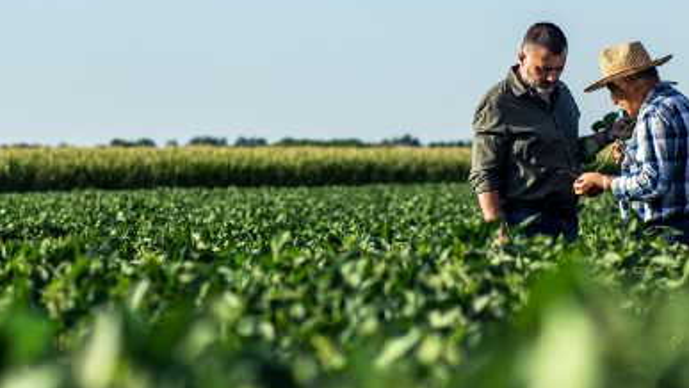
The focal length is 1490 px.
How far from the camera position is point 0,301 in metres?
4.82

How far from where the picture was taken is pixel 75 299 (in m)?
4.39

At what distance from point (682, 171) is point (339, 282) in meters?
3.72

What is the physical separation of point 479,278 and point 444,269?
0.12 metres

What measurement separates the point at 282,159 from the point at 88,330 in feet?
161

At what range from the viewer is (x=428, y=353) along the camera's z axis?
10.2ft

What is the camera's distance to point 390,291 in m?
4.81

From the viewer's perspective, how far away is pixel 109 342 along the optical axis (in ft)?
6.59

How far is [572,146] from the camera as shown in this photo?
9.20 metres

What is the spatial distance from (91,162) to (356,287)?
44.9 m

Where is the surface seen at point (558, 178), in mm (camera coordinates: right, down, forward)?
(1281, -92, 8970)

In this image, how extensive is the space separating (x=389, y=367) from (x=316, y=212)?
21188mm

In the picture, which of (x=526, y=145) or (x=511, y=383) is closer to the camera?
(x=511, y=383)

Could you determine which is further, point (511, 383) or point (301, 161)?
point (301, 161)

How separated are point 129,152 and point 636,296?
4699cm

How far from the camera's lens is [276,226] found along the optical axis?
1941cm

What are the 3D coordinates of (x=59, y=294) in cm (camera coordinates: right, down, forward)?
(-86, 30, 445)

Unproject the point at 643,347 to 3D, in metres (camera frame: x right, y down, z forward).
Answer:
(0.41, 0.21, 2.07)

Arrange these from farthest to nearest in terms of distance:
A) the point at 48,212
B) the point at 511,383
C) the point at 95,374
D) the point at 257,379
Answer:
the point at 48,212, the point at 257,379, the point at 95,374, the point at 511,383

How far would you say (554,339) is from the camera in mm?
1523

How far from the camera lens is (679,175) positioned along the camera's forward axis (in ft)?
26.4

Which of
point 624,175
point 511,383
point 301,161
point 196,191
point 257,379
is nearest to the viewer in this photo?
point 511,383

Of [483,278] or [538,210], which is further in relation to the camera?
[538,210]
